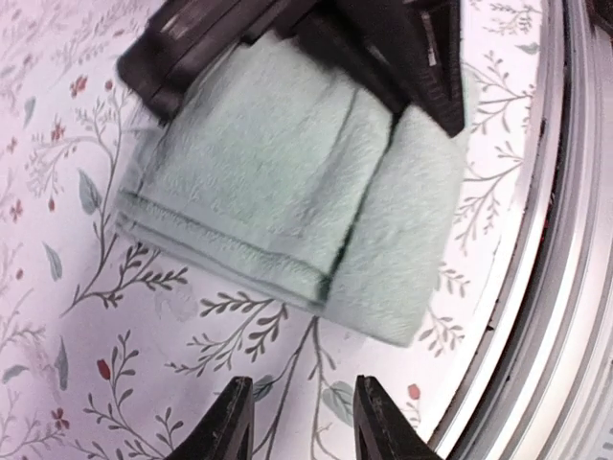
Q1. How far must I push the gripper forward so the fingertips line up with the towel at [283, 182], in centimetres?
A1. Approximately 6.8 cm

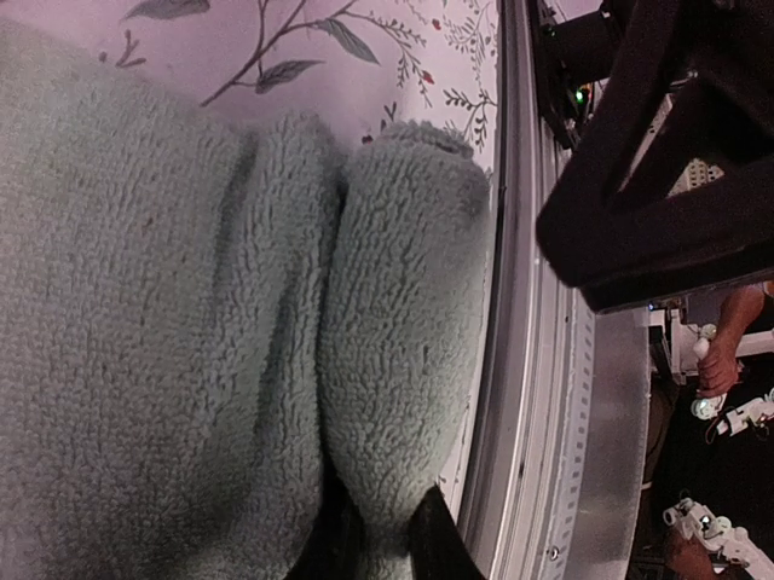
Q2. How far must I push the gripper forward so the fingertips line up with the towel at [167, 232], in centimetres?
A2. Approximately 0.6 cm

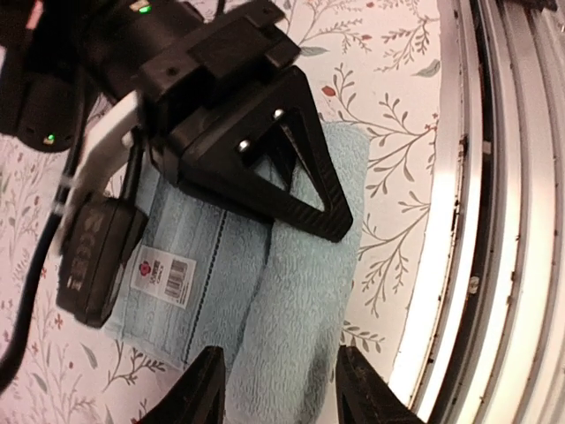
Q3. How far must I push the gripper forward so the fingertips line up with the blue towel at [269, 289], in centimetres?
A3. Approximately 4.6 cm

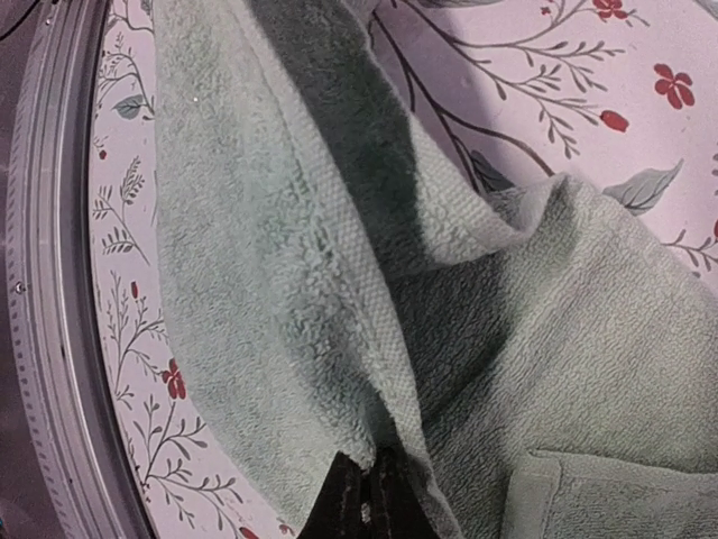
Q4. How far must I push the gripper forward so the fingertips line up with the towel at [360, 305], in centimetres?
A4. Approximately 1.1 cm

